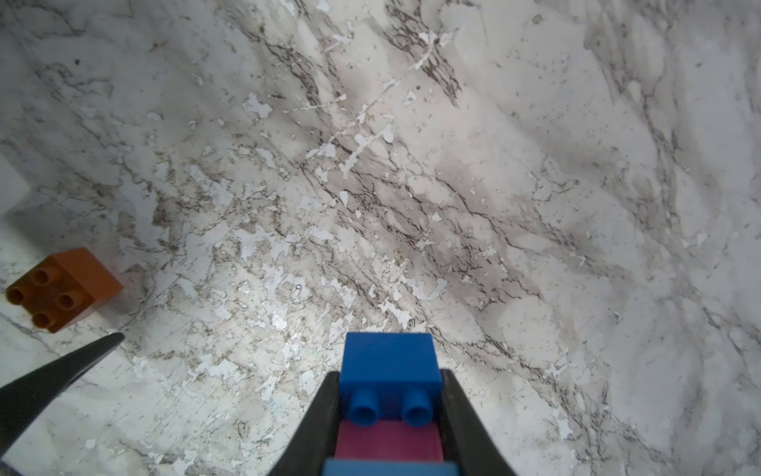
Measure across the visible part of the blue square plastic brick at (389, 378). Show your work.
Real size: about 3.1 cm
Edge pixels: (339, 378), (441, 380)
Size in the image = sqrt((441 - 339)^2 + (380 - 378)^2) = 102 px
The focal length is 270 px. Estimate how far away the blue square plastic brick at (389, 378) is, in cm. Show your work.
Depth = focal length * real size / size in the image = 270 * 3.1 / 102 = 8.2 cm
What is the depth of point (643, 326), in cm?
22.9
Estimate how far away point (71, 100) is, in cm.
15.0
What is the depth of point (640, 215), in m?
0.212
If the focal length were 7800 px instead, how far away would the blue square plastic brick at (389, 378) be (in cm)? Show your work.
Depth = focal length * real size / size in the image = 7800 * 3.1 / 102 = 237.1 cm
